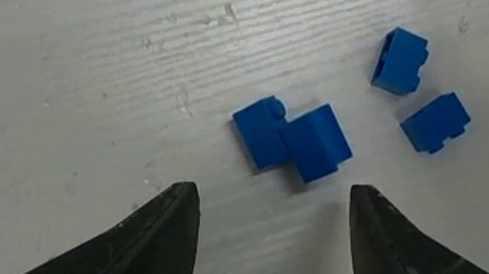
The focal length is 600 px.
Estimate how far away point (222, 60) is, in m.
0.158
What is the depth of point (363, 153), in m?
0.165
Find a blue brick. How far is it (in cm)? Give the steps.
Pixel: (402, 60)
Opposite edges: (392, 91), (411, 33)
Size in pixels = sqrt((411 - 392)**2 + (91 - 33)**2) = 61 px
True size ~ 1.7 cm
Depth = focal length * true size / size in pixels = 600 * 1.7 / 61 = 16.7 cm
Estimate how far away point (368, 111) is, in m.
0.166
